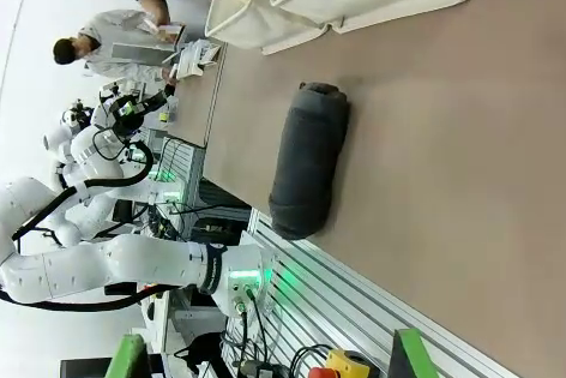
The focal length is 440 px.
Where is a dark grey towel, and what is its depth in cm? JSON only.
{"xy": [319, 112], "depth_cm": 53.3}
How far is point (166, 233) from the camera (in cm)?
218.6
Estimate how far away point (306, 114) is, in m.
0.540
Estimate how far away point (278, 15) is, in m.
0.609
